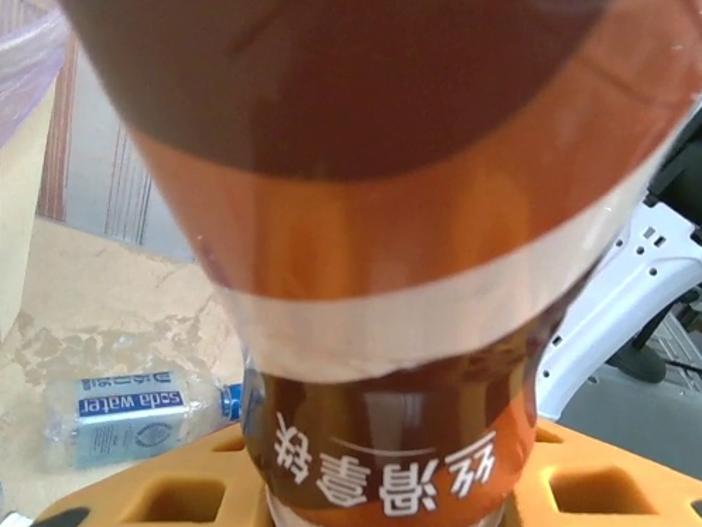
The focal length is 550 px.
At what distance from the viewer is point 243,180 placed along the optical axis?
0.044 m

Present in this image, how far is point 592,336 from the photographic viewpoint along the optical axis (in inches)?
15.73

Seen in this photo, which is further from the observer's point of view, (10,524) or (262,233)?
(10,524)

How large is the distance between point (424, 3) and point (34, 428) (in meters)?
0.523

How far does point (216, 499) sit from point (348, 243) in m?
0.047

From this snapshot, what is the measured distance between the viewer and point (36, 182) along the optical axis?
0.456m

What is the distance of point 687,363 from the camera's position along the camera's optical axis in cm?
91.4

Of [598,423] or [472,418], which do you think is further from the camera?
[598,423]

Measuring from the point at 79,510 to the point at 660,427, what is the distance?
0.846m

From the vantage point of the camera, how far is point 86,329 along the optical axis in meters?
0.559

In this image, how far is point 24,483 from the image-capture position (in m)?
0.426

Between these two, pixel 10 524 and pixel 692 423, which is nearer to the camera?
pixel 10 524

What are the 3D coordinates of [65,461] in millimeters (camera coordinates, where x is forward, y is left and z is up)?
(446, 223, -155)

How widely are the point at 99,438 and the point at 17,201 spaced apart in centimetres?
19.0

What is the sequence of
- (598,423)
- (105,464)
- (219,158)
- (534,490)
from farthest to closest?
(598,423)
(105,464)
(534,490)
(219,158)

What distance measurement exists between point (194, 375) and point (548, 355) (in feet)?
1.116

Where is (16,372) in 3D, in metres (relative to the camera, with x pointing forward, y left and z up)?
(0.497, 0.293, -0.095)

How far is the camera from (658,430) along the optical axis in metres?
0.741

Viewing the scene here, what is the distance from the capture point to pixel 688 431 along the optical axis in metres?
0.762

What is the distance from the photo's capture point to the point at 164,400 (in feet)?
1.494

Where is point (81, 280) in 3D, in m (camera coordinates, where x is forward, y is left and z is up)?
(0.611, 0.293, -0.018)

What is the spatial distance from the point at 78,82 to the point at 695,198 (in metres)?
0.648

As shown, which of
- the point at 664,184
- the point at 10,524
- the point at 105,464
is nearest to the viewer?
the point at 10,524
